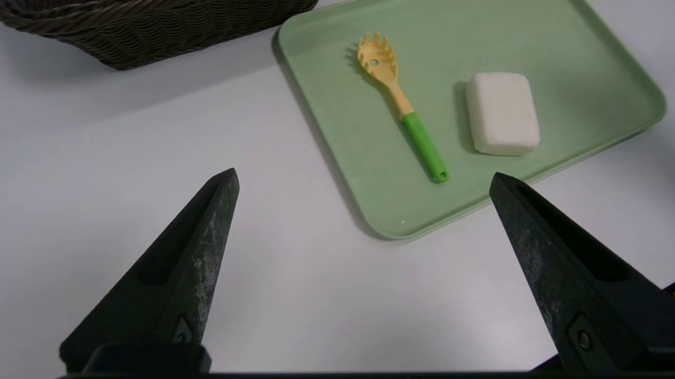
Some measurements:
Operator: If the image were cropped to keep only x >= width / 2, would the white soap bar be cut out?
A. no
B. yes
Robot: A.
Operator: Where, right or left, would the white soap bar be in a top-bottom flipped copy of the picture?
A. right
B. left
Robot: A.
